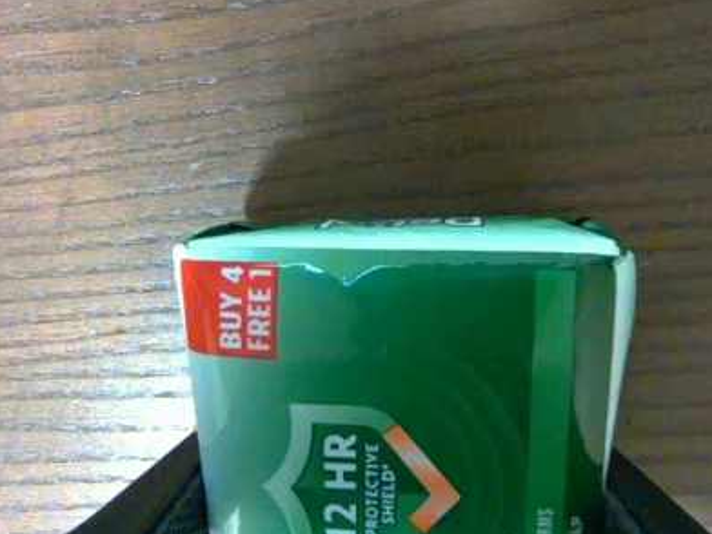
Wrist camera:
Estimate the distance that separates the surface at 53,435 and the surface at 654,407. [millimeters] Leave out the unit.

106

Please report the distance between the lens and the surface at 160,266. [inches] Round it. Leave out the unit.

4

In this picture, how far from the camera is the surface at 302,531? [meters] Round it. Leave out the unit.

0.07

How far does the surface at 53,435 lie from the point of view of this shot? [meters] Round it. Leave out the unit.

0.11

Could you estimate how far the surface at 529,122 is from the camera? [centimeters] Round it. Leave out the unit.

9

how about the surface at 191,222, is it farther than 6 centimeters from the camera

yes

